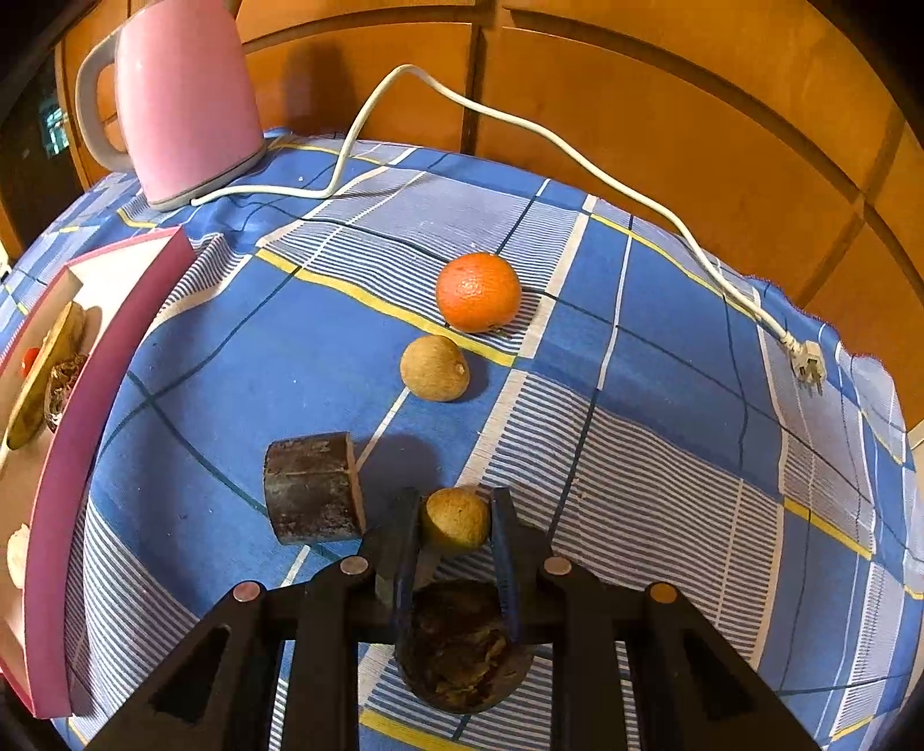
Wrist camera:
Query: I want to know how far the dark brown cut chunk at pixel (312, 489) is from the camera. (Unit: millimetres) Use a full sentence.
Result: The distance from the camera to the dark brown cut chunk at pixel (312, 489) is 91 millimetres.
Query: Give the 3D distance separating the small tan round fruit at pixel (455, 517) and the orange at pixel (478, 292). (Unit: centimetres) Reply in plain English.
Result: Straight-line distance, the small tan round fruit at pixel (455, 517) to the orange at pixel (478, 292): 8.9 centimetres.
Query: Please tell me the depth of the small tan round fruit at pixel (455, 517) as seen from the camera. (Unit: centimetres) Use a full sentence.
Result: The camera is separated from the small tan round fruit at pixel (455, 517) by 10.6 centimetres.
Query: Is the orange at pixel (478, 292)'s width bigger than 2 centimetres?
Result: Yep.
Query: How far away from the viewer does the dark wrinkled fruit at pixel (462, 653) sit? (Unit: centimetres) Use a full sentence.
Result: From the lens, the dark wrinkled fruit at pixel (462, 653) is about 8.1 centimetres away.
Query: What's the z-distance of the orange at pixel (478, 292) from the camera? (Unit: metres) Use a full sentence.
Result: In camera coordinates, the orange at pixel (478, 292) has a depth of 0.142 metres.
